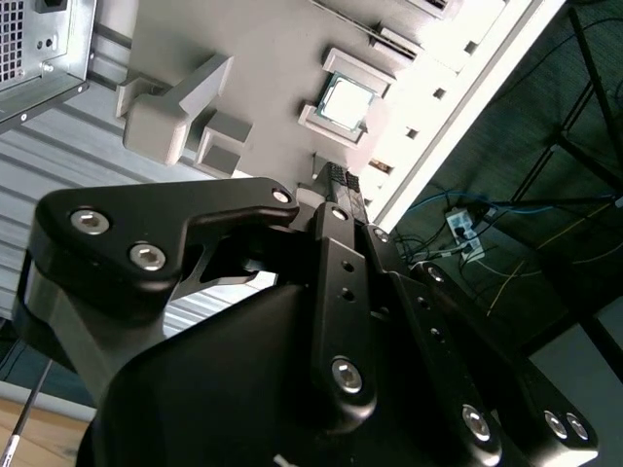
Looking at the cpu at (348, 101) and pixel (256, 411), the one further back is the cpu at (348, 101).
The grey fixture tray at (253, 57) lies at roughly 30.6 centimeters from the camera.
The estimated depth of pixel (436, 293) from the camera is 11.7 centimeters.
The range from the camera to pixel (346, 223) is 12.6 centimeters.
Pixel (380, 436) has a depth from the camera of 6.7 centimeters.
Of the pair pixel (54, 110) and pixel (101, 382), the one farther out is pixel (54, 110).
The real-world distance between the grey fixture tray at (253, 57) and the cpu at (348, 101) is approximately 8.3 centimeters.
